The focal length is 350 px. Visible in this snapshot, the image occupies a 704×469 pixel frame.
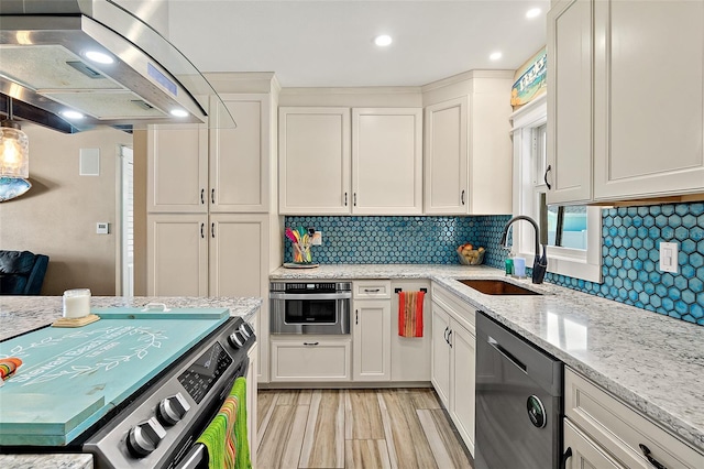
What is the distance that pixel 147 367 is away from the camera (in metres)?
0.85

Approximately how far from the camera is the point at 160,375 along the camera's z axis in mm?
881

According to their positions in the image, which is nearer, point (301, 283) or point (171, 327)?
point (171, 327)

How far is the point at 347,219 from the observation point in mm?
3395

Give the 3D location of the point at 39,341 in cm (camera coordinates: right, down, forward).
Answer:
(-92, 32, 104)

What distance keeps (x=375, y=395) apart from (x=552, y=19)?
8.68 ft

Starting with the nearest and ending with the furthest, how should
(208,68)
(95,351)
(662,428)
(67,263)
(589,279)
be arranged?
(662,428)
(95,351)
(589,279)
(208,68)
(67,263)

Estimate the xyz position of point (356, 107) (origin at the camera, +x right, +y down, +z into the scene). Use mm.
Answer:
(44, -1124, 3125)

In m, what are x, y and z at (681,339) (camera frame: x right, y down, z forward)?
(1.06, 0.34, 1.14)

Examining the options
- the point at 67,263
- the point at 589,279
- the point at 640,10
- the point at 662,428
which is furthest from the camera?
the point at 67,263

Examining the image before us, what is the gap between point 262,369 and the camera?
2783 mm

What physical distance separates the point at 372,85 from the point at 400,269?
1621 millimetres

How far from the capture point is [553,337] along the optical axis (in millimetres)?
1183

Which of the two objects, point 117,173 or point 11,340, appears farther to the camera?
point 117,173

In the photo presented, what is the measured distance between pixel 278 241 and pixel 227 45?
5.22 feet

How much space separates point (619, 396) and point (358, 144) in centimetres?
262

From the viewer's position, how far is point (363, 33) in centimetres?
228

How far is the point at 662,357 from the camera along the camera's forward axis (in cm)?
99

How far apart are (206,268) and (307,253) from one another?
0.86m

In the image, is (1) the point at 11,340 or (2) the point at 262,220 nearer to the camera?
(1) the point at 11,340

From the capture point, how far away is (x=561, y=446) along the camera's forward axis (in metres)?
1.09

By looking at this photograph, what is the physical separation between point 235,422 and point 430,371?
6.79 feet

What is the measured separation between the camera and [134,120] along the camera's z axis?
1450mm
